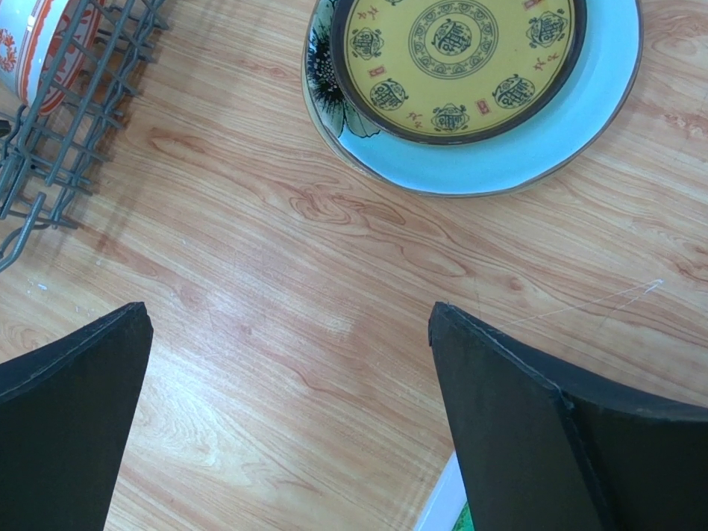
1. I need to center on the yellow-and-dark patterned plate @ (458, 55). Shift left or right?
right
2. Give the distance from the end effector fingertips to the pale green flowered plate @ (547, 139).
roughly 8.7 in
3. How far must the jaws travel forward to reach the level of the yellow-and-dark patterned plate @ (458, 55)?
roughly 8.5 in
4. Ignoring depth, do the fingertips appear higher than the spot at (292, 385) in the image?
yes
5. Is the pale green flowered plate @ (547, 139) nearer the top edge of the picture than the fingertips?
yes
